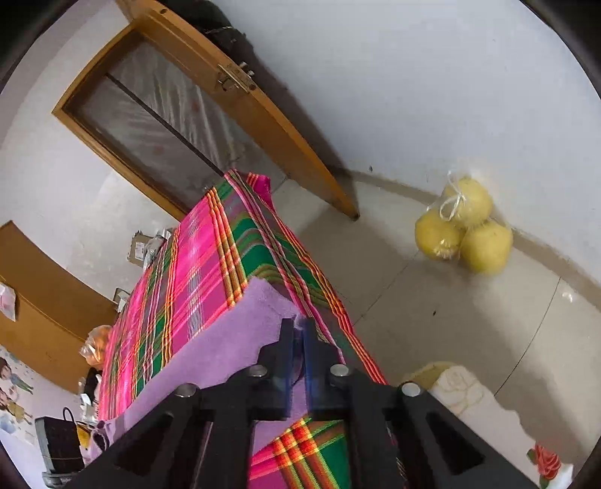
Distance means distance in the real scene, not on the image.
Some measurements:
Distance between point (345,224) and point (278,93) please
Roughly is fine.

about 0.85 m

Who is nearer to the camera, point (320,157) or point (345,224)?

point (345,224)

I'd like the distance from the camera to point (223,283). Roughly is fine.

about 0.24 m

